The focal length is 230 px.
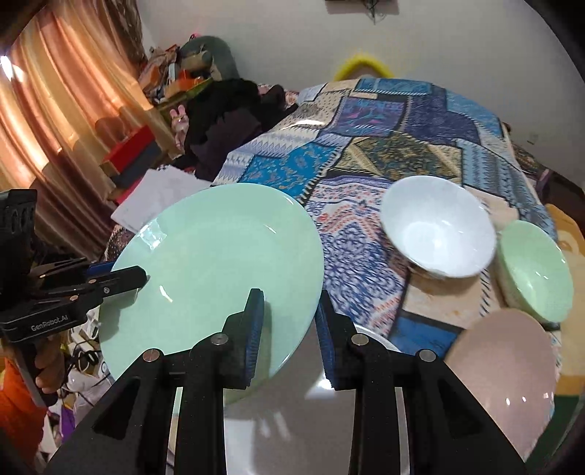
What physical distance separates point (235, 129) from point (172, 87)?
1007 millimetres

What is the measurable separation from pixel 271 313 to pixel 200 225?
0.345 ft

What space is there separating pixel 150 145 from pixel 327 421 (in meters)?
1.176

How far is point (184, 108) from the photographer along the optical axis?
839mm

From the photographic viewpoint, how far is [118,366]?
4.12 inches

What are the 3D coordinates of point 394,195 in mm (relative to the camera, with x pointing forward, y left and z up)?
(239, -127, 56)

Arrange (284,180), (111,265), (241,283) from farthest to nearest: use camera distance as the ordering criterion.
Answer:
(284,180)
(111,265)
(241,283)

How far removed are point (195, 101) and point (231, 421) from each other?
2.835 feet

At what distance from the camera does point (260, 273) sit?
140 millimetres

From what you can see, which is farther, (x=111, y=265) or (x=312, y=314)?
(x=111, y=265)

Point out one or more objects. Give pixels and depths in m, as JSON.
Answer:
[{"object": "smooth grey plate", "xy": [311, 420], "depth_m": 0.148}]

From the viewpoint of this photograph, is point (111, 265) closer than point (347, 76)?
Yes

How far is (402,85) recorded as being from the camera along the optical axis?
0.515m

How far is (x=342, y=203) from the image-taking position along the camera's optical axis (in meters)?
0.298

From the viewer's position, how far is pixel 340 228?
0.906 feet

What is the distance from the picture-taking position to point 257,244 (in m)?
0.154

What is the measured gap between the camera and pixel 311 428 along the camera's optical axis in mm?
143

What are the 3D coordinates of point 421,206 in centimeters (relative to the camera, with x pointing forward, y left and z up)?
(24.8, -17.2, 4.6)
